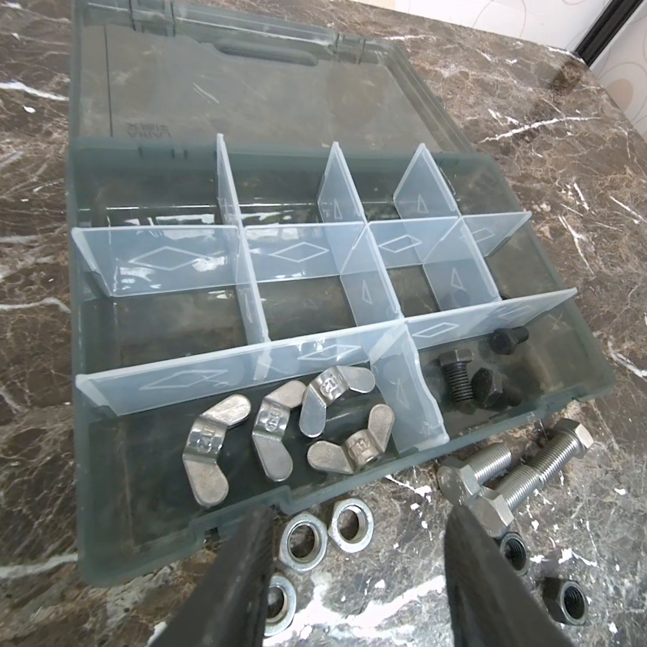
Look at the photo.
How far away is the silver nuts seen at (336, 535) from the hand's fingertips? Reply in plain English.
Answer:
About 10.3 cm.
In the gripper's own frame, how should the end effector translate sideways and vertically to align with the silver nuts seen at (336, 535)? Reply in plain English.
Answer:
Shift 1.0 cm left and 8.4 cm down.
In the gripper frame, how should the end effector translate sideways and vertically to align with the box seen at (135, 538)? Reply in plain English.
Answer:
It's 10.1 cm left and 7.1 cm down in the gripper's frame.
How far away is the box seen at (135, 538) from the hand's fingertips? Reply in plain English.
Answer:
About 13.3 cm.
